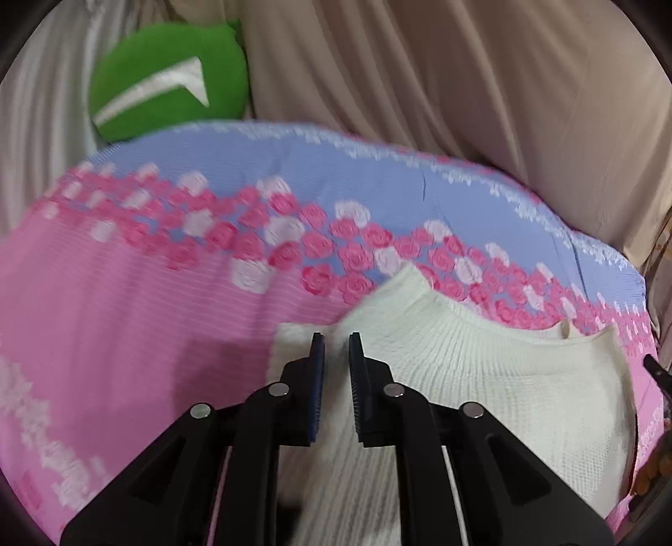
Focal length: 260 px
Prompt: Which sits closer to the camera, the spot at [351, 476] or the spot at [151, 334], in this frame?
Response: spot at [351, 476]

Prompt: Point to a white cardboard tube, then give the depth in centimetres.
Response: not found

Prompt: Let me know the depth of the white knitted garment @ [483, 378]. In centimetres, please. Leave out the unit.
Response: 14.7

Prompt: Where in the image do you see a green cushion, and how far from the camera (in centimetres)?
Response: [168, 80], 28.9 cm

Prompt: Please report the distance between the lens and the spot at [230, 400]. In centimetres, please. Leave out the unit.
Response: 13.1

